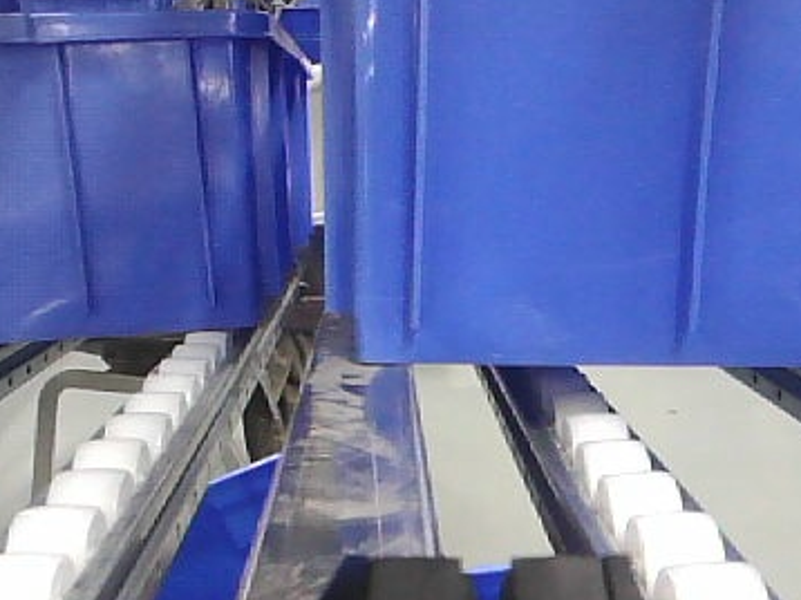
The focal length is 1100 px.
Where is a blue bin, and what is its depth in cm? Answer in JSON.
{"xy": [54, 175], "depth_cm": 58.1}
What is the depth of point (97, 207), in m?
0.589
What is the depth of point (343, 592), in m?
0.099
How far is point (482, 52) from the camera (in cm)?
37.4
